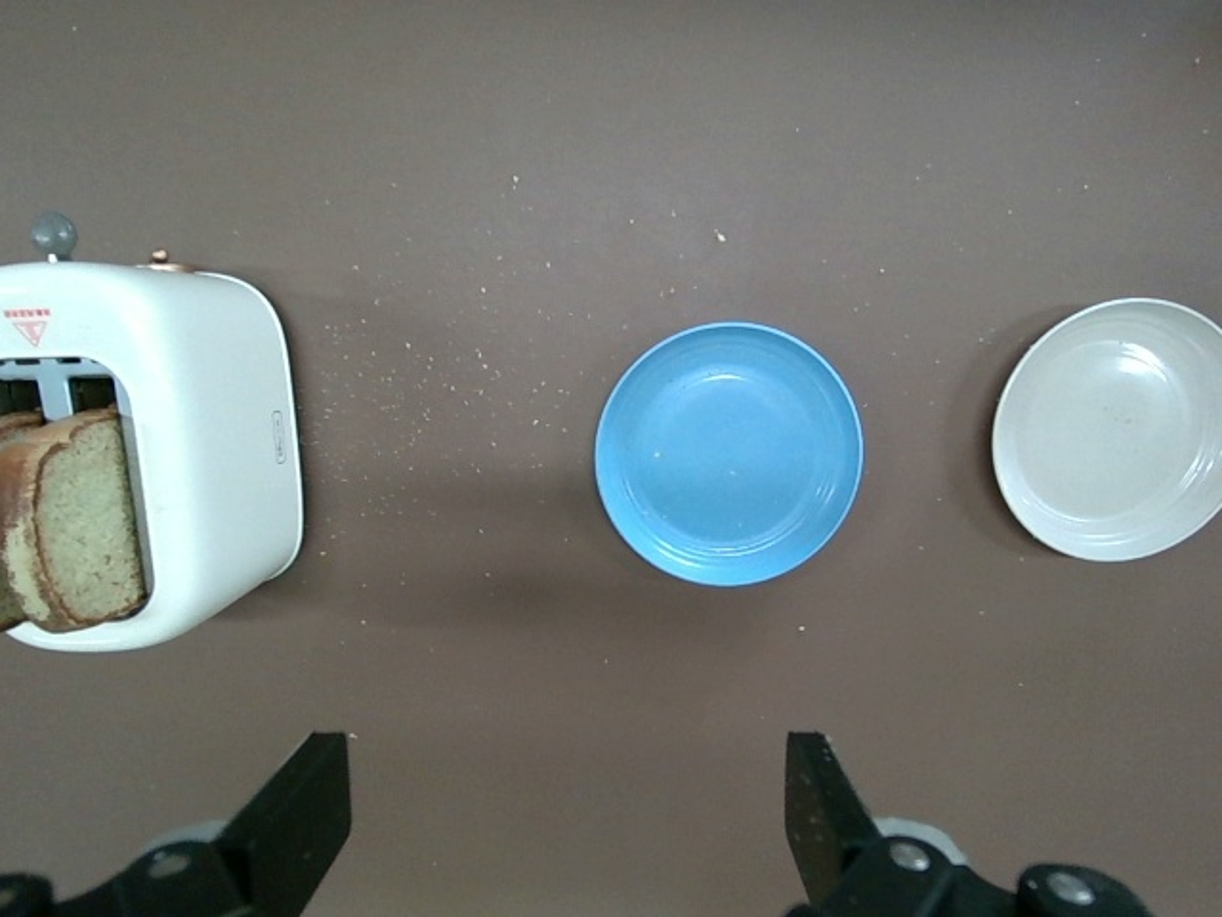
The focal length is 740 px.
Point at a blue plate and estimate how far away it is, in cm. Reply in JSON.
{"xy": [728, 447], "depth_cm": 56.4}
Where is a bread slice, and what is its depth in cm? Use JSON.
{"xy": [69, 543], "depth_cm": 36.6}
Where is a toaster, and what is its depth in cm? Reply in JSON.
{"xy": [180, 344], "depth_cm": 41.4}
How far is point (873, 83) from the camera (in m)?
0.524
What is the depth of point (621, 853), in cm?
63.6
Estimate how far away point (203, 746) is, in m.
0.612
